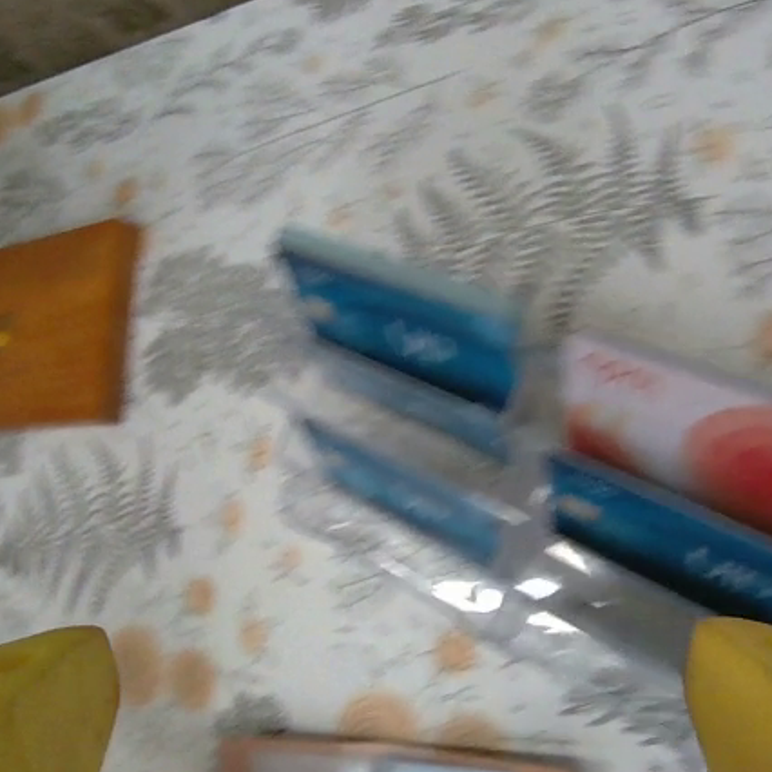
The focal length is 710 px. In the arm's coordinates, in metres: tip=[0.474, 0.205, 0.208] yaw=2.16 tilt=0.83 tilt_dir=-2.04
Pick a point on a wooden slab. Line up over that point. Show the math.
Wooden slab: at (58, 289)
Where the gripper would land: (643, 603)
Offset right in the image ≈ -0.315 m
Offset up in the image ≈ 0.182 m
Image right, in the arm's axes = (cos(yaw), sin(yaw)) = (cos(2.16), sin(2.16)) = (-0.556, 0.831)
Image up, in the arm's axes = (-sin(yaw), cos(yaw)) = (-0.831, -0.556)
Move = offset right × image right + offset up × image up = -0.315 × (-0.556, 0.831) + 0.182 × (-0.831, -0.556) = (0.024, -0.363) m
New position = tip + move = (0.474, 0.205) + (0.024, -0.363) = (0.498, -0.158) m
Distance to move = √(0.024² + (-0.363)²) = 0.364 m
Lined up to begin with (within 0.02 m)? 0.364 ≥ 0.02, so no
